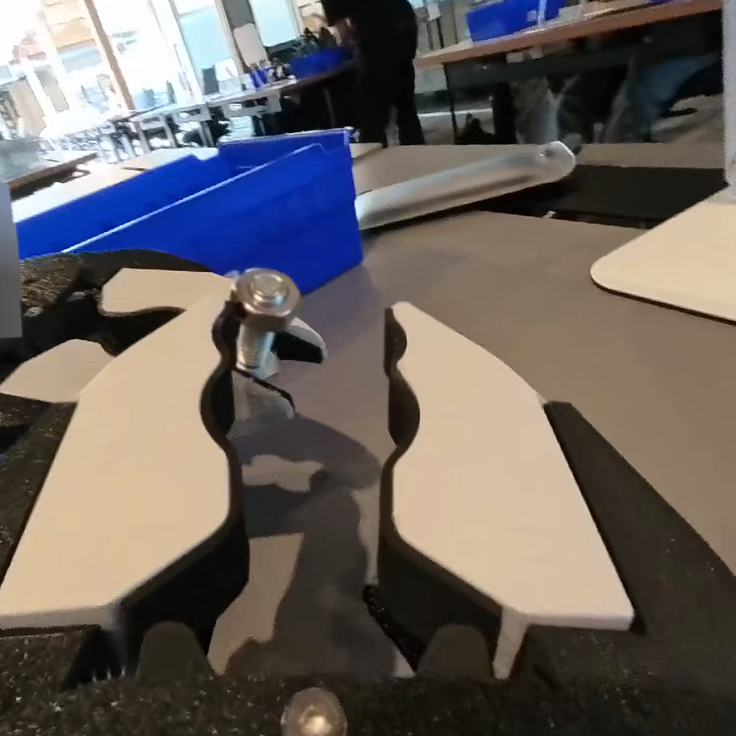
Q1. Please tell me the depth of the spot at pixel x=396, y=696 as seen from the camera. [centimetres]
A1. 5.2 centimetres

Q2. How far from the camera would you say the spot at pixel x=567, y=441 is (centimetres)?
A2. 8.8 centimetres

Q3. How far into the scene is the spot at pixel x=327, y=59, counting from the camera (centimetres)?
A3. 321.0 centimetres

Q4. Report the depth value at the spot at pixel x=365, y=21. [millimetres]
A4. 2501 millimetres

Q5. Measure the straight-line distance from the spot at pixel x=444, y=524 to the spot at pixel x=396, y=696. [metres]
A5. 0.025 metres

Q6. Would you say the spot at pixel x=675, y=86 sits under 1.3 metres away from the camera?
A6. no

